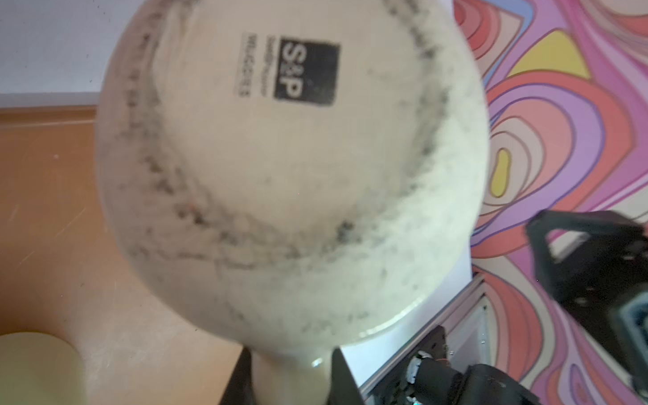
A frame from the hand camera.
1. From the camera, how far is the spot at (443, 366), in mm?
482 millimeters
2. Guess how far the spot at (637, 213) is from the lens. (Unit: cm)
54.1 centimeters
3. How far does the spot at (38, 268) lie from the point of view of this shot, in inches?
6.8 inches
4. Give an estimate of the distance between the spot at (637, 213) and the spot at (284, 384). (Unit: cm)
68.8 centimeters
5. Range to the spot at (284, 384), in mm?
66 millimeters
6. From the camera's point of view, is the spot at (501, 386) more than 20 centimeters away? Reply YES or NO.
YES
